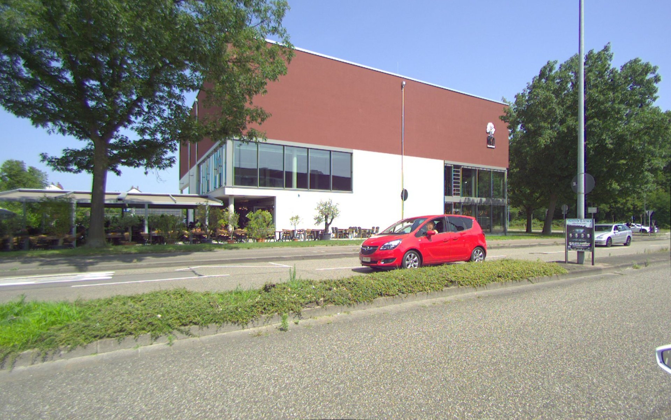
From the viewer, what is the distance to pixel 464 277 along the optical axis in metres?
6.64

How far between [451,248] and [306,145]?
19.2m

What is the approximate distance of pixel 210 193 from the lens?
2864 centimetres

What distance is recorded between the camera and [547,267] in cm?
811

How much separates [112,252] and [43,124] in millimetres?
7115

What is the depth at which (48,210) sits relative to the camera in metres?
16.1

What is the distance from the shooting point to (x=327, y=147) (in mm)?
28170

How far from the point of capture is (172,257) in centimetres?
1251

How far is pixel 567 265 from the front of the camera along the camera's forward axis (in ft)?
29.3

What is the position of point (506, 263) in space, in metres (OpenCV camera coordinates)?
(3.69, 1.07, 7.51)

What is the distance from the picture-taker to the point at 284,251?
14671mm

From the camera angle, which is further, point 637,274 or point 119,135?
point 119,135

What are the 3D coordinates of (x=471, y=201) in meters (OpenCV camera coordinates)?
(14.29, -1.17, 36.72)

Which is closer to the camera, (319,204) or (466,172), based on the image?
(319,204)

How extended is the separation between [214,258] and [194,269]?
9.63 feet

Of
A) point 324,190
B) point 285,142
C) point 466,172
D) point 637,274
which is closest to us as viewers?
point 637,274

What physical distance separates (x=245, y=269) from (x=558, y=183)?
30.8 m

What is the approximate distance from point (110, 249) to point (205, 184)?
1754 centimetres

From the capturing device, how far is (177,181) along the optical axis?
5408cm

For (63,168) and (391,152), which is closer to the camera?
(63,168)

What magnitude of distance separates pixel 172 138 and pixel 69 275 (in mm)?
8776

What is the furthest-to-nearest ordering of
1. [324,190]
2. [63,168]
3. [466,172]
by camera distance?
[466,172]
[324,190]
[63,168]

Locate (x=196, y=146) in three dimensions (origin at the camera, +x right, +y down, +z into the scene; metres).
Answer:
(-14.64, -6.60, 35.64)
